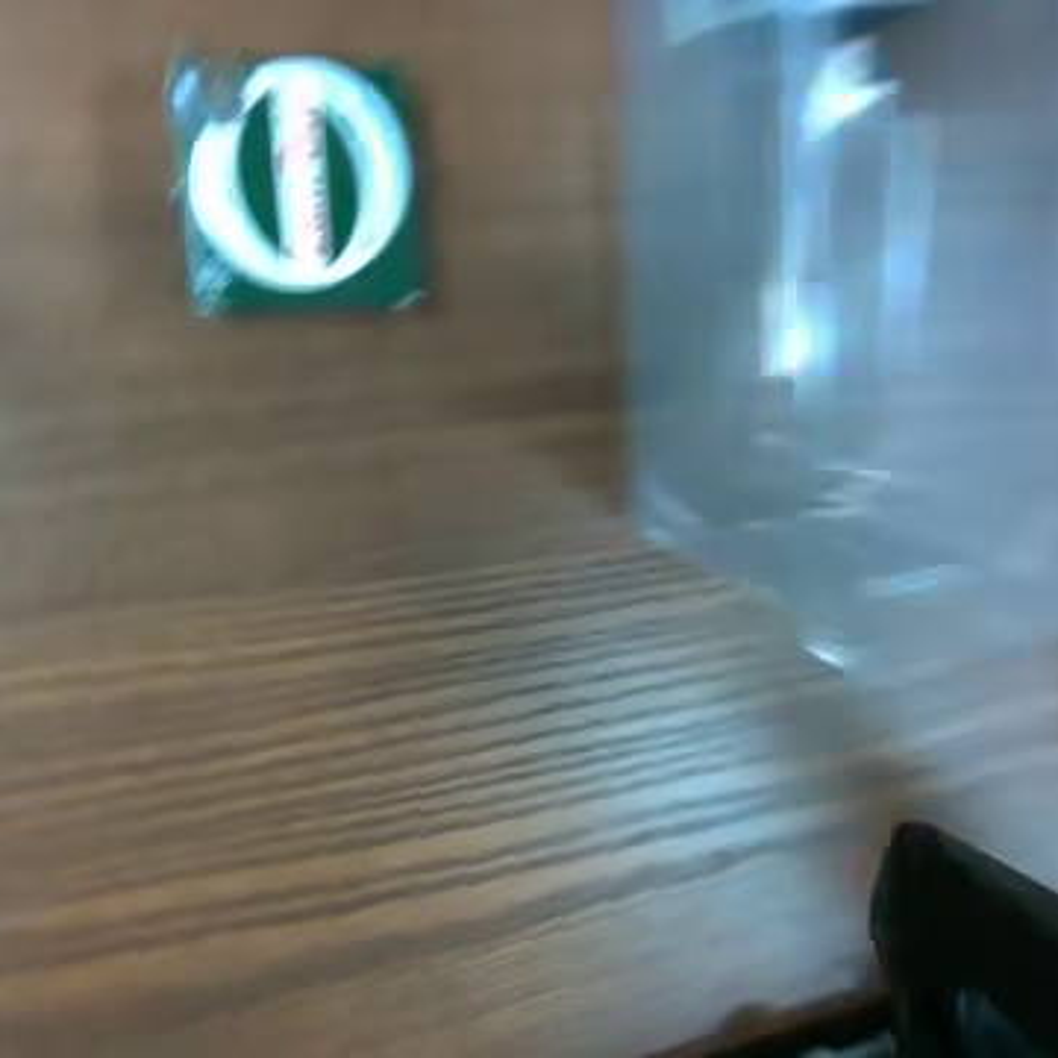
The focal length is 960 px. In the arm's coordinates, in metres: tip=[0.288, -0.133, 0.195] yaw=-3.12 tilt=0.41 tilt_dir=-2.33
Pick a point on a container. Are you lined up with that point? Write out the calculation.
Container: pixel (924, 324)
Spot straight below the gripper: (222, 529)
Gap right in the picture: about 0.259 m
Gap up in the picture: about 0.066 m
Picture right, in the arm's axes = (cos(yaw), sin(yaw)) = (cos(-3.12), sin(-3.12)) = (-1.000, -0.022)
Picture up, in the arm's axes = (-sin(yaw), cos(yaw)) = (0.022, -1.000)
Move = gap right * picture right + gap up * picture up = 0.259 * (-1.000, -0.022) + 0.066 * (0.022, -1.000) = (-0.258, -0.072) m
Goal = tip + move = (0.288, -0.133) + (-0.258, -0.072) = (0.030, -0.205) m
Distance to move = sqrt((-0.258)^2 + (-0.072)^2) = 0.268 m
Lined up (within 0.02 m)? 0.268 >= 0.02, so no
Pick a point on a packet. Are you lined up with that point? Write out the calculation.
Packet: pixel (304, 180)
Spot straight below the gripper: (222, 529)
Gap right in the picture: about 0.021 m
Gap up in the picture: about 0.099 m
Picture right, in the arm's axes = (cos(yaw), sin(yaw)) = (cos(-3.12), sin(-3.12)) = (-1.000, -0.022)
Picture up, in the arm's axes = (-sin(yaw), cos(yaw)) = (0.022, -1.000)
Move = gap right * picture right + gap up * picture up = 0.021 * (-1.000, -0.022) + 0.099 * (0.022, -1.000) = (-0.019, -0.099) m
Goal = tip + move = (0.288, -0.133) + (-0.019, -0.099) = (0.269, -0.232) m
Distance to move = sqrt((-0.019)^2 + (-0.099)^2) = 0.101 m
Lined up (within 0.02 m)? 0.101 >= 0.02, so no
